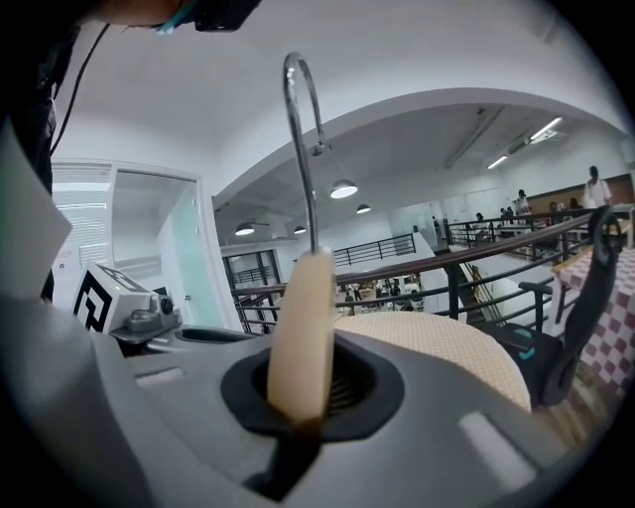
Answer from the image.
> Give the depth of the surface at (434, 139) relative to the camera. I need it in meters. A rough figure will do. Leave out the unit.
3.1
> Checking: how far is the surface at (261, 239) from my camera right now, in meters? A rough figure will do. Leave out the unit.
5.3
> Distance of the surface at (429, 221) from the lens, in meters? A rough figure will do. Leave out the unit.
6.0
> Depth of the surface at (329, 201) from the viewer, in meters? A rough figure will do. Leave out the unit.
6.7
